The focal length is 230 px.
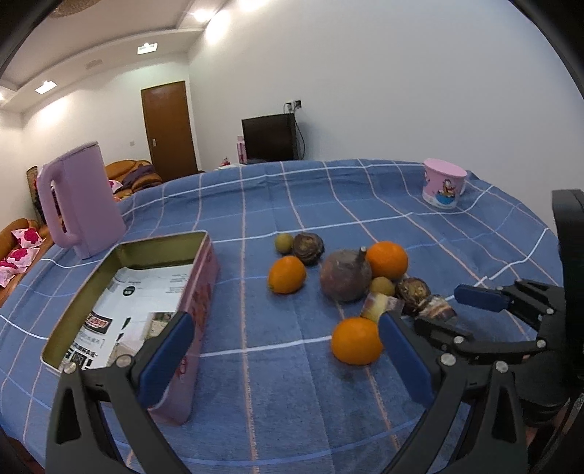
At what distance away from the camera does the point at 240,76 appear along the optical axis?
186.1 cm

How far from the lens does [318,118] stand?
139.8cm

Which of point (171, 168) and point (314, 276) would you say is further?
point (171, 168)

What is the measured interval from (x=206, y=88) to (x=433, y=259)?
12.167ft

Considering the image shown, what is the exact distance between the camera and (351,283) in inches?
7.13

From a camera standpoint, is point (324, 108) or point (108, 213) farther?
point (324, 108)

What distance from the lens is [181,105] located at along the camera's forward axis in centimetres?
322.9

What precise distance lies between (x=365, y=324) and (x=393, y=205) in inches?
12.27

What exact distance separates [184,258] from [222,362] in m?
0.158

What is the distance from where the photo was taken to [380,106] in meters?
0.984

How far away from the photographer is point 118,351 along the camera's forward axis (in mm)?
153

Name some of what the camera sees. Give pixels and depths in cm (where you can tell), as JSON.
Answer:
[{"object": "pink cartoon cup", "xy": [442, 182], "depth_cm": 34.2}, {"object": "stem", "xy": [361, 255], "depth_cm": 17.6}, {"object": "open pink tin", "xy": [128, 303], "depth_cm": 21.0}, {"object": "blue checked cloth", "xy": [292, 401], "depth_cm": 12.4}, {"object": "lilac jug", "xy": [80, 204]}]

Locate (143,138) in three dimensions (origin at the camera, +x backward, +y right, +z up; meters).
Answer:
(-3.051, -2.547, 1.998)

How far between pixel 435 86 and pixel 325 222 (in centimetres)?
104.4

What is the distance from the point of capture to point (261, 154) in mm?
1881

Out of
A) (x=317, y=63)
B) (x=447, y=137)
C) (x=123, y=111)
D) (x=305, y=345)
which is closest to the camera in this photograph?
(x=305, y=345)

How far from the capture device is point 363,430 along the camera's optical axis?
10.0 cm

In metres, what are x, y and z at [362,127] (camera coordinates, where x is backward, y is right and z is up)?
(-1.154, 0.467, 0.740)
